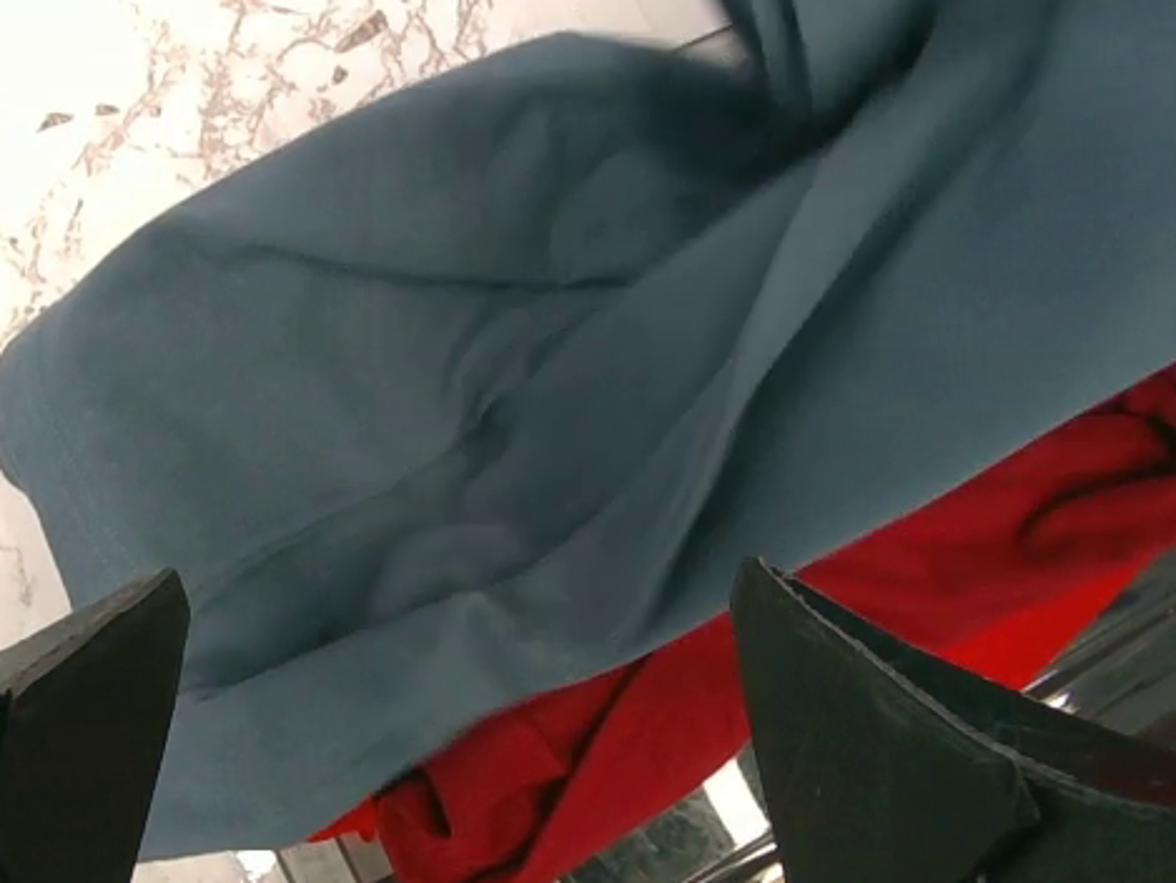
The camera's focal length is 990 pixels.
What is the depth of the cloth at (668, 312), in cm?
27.0
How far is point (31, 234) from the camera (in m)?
0.369
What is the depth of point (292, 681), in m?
0.249
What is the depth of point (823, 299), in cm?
23.3
